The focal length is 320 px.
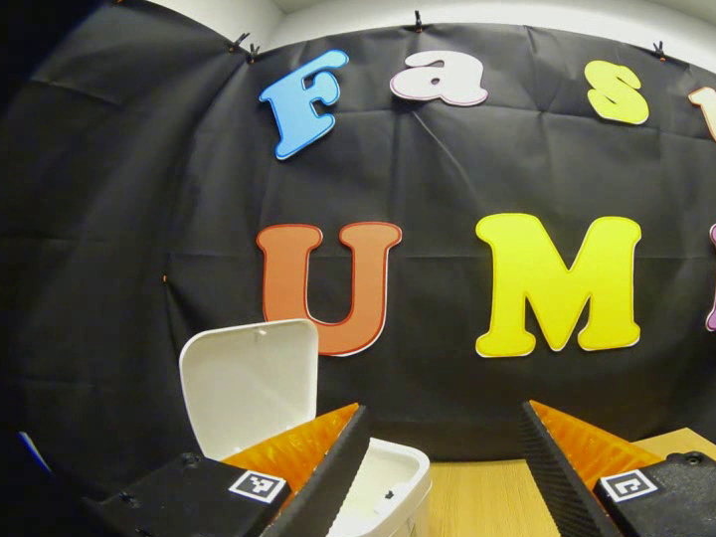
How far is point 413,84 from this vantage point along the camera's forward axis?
0.618 meters

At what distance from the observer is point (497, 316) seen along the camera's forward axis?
50.8 centimetres

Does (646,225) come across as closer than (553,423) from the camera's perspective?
No

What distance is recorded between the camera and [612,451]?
0.209 ft

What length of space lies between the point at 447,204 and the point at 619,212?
0.351 metres

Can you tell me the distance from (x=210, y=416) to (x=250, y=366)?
74 mm

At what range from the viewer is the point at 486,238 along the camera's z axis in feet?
1.723

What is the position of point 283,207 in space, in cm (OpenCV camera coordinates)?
(-16.5, -14.6, 66.5)

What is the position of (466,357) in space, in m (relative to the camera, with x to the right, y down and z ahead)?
(0.188, 0.183, 0.523)

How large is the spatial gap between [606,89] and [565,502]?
888mm

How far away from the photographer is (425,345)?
54.9 centimetres

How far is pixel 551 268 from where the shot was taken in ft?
1.577

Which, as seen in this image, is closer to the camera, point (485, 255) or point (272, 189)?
point (485, 255)

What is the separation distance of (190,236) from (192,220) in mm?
42

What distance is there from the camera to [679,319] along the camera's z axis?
371mm

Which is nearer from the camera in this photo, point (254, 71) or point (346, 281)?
point (346, 281)

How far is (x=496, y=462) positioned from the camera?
53.6 cm

